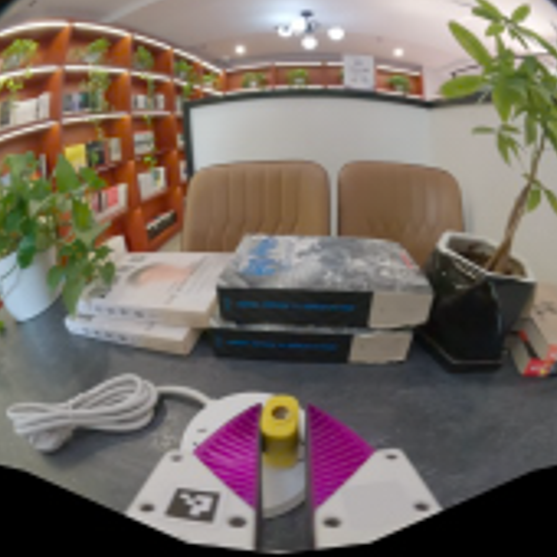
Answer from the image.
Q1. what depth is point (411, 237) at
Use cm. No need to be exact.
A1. 79 cm

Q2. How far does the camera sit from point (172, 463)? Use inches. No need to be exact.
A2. 3 in

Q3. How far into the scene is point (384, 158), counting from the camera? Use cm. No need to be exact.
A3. 117 cm

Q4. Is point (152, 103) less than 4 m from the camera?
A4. Yes

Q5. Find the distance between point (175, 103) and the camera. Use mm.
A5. 2662 mm

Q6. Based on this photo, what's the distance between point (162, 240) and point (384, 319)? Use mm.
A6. 2838 mm

